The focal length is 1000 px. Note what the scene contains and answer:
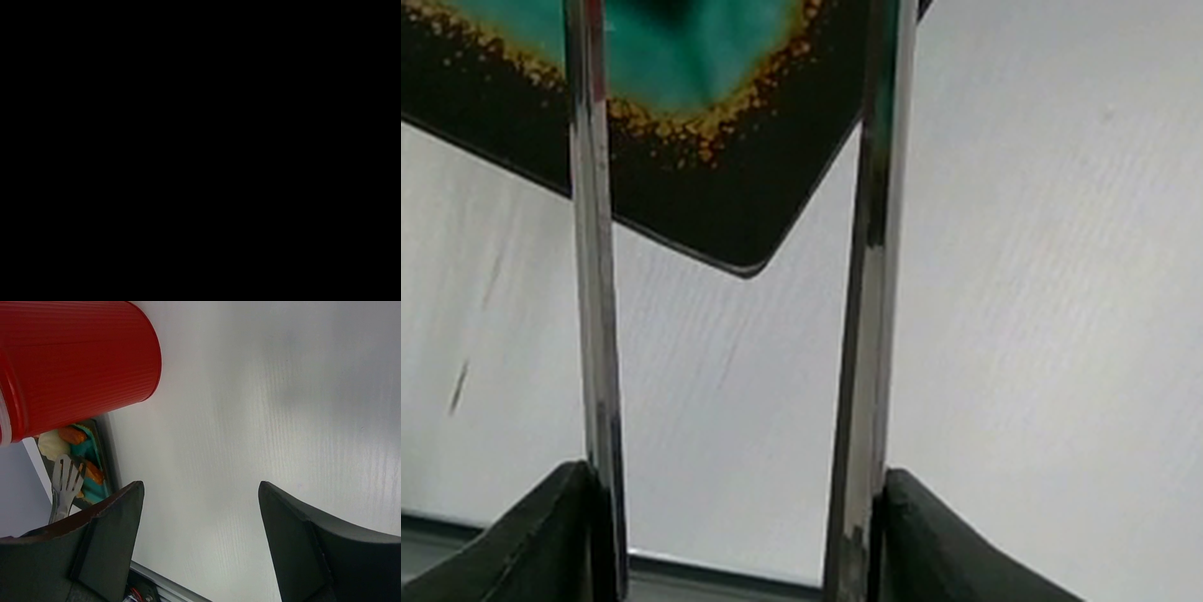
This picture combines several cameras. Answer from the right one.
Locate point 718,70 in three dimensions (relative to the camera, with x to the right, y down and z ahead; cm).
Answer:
(-1.9, -5.2, 23.1)

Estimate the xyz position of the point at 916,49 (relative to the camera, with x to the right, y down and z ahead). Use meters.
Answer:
(0.028, -0.061, 0.250)

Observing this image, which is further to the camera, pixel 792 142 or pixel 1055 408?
pixel 1055 408

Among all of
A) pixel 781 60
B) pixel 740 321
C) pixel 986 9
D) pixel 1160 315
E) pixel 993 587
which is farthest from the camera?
pixel 1160 315

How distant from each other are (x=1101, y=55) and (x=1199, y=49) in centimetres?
2.7

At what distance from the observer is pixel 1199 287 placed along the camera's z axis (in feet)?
0.980

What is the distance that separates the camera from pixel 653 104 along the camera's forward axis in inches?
9.04

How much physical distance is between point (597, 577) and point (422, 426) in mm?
151

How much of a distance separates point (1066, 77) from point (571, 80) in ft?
0.413

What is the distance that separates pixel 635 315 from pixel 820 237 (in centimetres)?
5.3

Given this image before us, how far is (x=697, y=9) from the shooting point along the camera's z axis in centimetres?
22.6

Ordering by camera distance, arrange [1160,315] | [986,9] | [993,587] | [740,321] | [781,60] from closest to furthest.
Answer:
[993,587] → [781,60] → [986,9] → [740,321] → [1160,315]

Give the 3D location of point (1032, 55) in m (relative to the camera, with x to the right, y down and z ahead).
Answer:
(0.058, -0.062, 0.258)

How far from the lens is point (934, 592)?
9.9cm

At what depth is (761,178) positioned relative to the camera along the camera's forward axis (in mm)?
238

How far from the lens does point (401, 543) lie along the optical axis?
0.923 ft

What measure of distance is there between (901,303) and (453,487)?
136 millimetres

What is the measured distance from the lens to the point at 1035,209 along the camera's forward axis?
0.276m

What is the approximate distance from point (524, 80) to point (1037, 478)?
0.644 feet

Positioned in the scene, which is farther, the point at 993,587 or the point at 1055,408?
the point at 1055,408

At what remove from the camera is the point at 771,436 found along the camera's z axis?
290mm

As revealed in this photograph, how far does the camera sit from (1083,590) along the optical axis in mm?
341
